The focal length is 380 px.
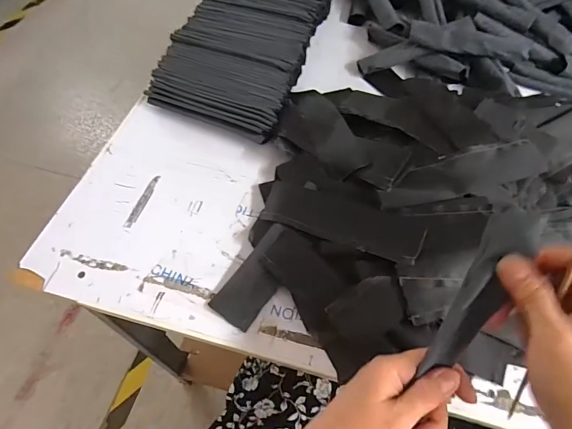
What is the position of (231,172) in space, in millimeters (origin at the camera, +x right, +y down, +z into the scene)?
(-72, -56, 515)

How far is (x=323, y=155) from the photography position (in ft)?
1.597

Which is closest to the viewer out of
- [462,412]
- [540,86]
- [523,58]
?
[462,412]

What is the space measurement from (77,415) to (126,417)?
12.7 centimetres

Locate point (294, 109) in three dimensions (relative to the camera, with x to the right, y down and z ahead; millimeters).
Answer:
(13, -145, 532)

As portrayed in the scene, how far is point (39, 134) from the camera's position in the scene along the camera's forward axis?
2.015 m

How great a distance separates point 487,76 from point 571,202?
25.2cm

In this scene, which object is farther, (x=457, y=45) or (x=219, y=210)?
(x=457, y=45)

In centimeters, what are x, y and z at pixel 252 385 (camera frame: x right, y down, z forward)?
(-4.5, 23.2, 52.2)

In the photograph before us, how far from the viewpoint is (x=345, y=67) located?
64.0cm

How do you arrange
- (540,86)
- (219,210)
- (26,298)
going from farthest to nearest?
(26,298)
(540,86)
(219,210)

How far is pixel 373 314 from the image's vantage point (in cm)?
38.0

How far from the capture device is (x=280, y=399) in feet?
1.640

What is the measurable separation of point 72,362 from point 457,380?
3.795ft

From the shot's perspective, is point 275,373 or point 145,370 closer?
point 275,373

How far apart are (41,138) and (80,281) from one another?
1.944 meters

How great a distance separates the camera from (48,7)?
2.013 metres

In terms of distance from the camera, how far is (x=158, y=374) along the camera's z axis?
42.86 inches

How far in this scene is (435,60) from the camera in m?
0.591

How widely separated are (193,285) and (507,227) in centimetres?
31.6

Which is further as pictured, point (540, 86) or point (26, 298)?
point (26, 298)

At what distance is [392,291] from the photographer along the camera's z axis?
1.247ft
